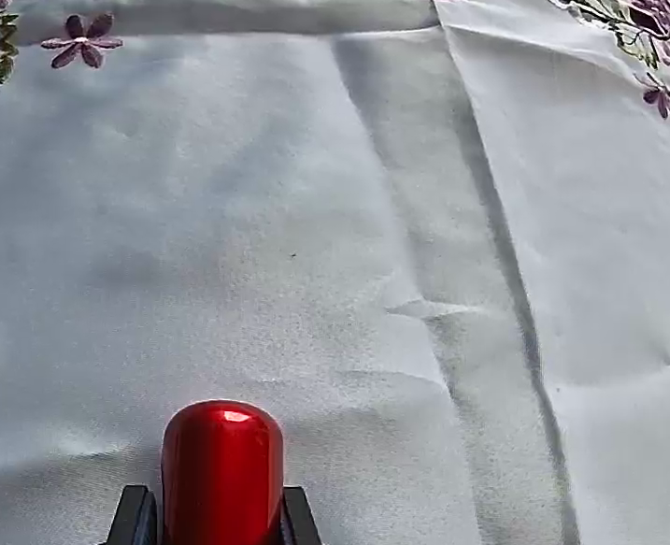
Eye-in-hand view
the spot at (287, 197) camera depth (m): 0.162
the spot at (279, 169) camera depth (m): 0.167
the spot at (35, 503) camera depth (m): 0.105
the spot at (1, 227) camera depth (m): 0.137
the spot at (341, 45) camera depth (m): 0.203
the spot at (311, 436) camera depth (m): 0.129
